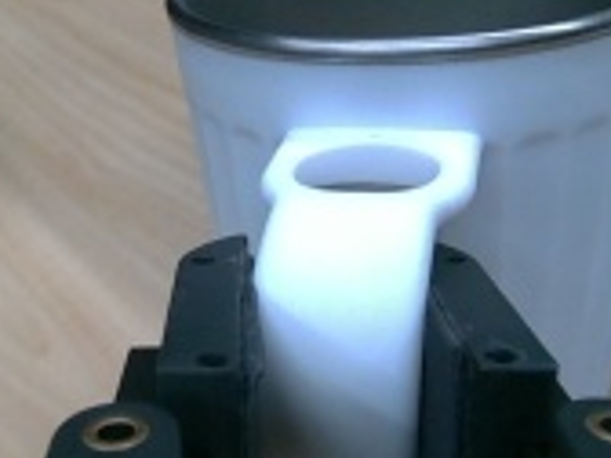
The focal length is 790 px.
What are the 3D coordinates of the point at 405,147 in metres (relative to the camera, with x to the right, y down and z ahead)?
(0.012, -0.010, 0.098)

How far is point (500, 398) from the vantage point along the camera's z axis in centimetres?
7.1

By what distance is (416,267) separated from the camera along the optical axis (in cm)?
8.3

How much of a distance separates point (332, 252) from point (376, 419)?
18 millimetres

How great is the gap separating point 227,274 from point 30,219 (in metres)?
0.219

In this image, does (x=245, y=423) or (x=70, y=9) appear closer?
(x=245, y=423)

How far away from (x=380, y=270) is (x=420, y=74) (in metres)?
0.027

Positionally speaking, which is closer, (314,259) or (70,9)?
(314,259)

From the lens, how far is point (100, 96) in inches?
13.42

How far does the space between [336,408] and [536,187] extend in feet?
0.148

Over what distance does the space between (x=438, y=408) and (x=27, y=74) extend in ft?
1.053

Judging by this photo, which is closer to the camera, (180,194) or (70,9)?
(180,194)

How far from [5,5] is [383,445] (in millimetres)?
381

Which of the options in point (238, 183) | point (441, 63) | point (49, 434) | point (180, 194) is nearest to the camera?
point (441, 63)

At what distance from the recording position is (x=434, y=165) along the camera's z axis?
0.314 feet

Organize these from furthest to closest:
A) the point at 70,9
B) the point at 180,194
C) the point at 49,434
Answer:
the point at 70,9
the point at 180,194
the point at 49,434

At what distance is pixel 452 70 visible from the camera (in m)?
0.095

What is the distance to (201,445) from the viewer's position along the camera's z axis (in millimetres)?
71

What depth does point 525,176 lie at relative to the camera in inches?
4.18

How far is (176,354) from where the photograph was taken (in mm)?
72

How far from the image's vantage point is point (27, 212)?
290 millimetres

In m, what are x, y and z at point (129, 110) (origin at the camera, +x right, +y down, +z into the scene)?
(-0.075, -0.050, 0.334)

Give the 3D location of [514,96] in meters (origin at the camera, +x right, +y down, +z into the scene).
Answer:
(0.025, -0.016, 0.097)
